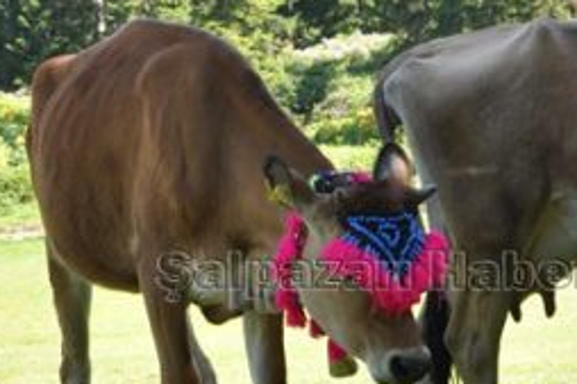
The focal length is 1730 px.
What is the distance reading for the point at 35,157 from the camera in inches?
385

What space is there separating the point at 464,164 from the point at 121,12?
61054mm

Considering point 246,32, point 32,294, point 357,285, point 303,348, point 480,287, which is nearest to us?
point 357,285

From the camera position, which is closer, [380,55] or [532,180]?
[532,180]

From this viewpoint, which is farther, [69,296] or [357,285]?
[69,296]

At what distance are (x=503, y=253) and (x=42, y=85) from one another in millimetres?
3045

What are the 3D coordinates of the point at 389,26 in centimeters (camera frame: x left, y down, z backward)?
(-446, -729, -7641)

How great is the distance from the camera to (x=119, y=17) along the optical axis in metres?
69.3

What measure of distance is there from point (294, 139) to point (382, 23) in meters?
70.1

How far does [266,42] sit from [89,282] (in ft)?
202

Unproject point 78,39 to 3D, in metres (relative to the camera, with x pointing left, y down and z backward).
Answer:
(8.40, -6.08, -70.18)

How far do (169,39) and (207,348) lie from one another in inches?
755

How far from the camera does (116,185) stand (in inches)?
337

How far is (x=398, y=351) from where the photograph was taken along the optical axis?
691cm

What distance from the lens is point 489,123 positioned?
8633 mm

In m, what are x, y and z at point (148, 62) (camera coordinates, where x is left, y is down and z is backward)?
(0.68, -0.63, -8.49)

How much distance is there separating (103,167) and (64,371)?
140 centimetres

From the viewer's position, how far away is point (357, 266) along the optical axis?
701 centimetres

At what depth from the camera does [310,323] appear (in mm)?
7506

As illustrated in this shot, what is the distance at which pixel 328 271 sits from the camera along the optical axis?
23.3ft

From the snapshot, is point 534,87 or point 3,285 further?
point 3,285

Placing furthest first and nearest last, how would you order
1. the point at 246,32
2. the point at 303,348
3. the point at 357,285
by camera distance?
1. the point at 246,32
2. the point at 303,348
3. the point at 357,285

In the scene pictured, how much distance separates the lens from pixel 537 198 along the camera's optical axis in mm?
8572
